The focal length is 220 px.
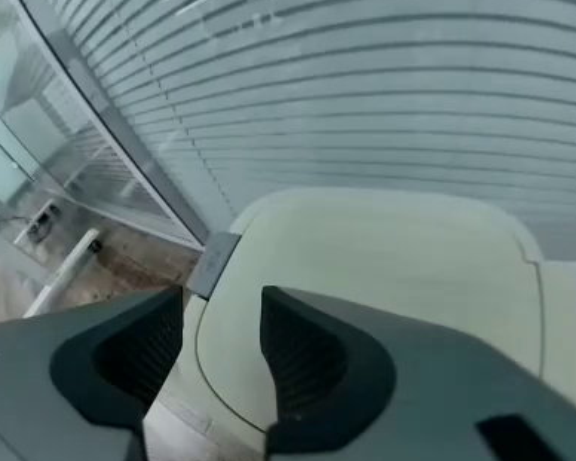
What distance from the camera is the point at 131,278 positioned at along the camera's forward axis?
702mm

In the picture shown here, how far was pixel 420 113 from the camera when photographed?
0.542ft

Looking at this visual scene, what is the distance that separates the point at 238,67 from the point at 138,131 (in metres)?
0.232

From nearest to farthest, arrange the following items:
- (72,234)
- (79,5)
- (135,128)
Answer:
1. (79,5)
2. (135,128)
3. (72,234)

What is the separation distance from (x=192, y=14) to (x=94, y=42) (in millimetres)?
183

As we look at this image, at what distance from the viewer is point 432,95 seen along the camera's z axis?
5.87 inches

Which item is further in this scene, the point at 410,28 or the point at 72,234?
the point at 72,234

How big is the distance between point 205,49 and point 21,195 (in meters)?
2.735

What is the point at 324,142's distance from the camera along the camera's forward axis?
220mm

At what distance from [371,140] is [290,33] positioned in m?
0.122

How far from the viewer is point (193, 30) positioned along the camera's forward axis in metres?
0.138

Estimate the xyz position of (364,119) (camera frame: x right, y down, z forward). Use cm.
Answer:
(7.3, -9.4, 18.6)

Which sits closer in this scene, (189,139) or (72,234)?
(189,139)

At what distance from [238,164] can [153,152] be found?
0.565 feet

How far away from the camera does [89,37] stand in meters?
0.147

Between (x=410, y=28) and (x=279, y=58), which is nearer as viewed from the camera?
(x=410, y=28)

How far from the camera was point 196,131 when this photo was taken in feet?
0.827

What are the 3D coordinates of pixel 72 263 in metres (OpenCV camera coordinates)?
(-0.909, 0.211, 0.717)

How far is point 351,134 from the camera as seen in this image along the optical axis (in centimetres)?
20.4

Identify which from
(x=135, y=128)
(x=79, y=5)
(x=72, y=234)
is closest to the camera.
(x=79, y=5)

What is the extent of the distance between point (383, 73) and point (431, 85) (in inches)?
1.52

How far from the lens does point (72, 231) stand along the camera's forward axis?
952mm

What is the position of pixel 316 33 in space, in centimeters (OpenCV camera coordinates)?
(3.1, -14.2, 12.9)
